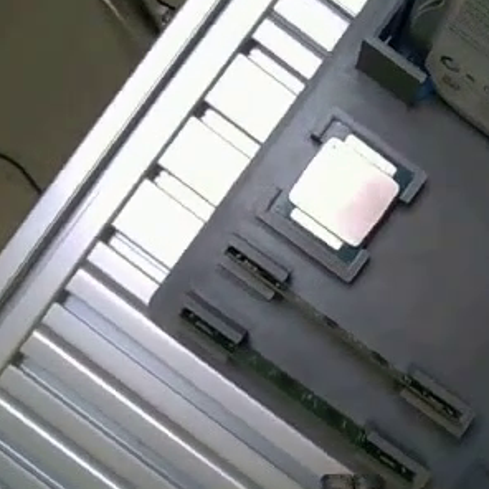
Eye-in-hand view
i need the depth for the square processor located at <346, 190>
The distance from the camera to the square processor located at <346, 190> is 308 millimetres.
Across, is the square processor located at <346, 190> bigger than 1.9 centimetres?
Yes.
